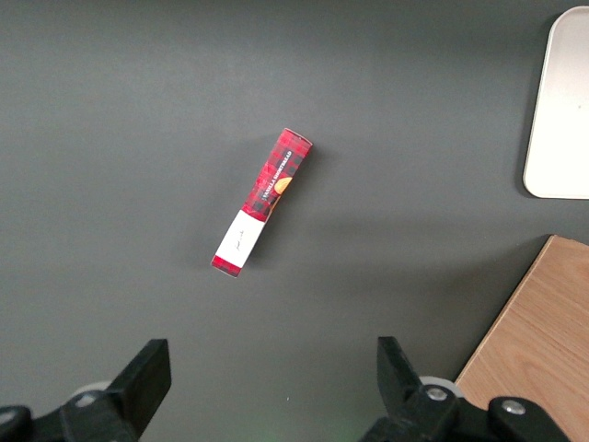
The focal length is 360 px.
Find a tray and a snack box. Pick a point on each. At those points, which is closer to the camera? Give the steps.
Tray: at (560, 110), depth ≈ 52.2 cm
Snack box: at (261, 203), depth ≈ 47.2 cm
Comparison: 47.2 < 52.2
Closer: snack box
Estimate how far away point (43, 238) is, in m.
0.56
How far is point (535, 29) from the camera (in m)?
0.50
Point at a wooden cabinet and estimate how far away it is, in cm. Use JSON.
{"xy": [538, 341], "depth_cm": 51.2}
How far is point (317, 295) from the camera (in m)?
0.59
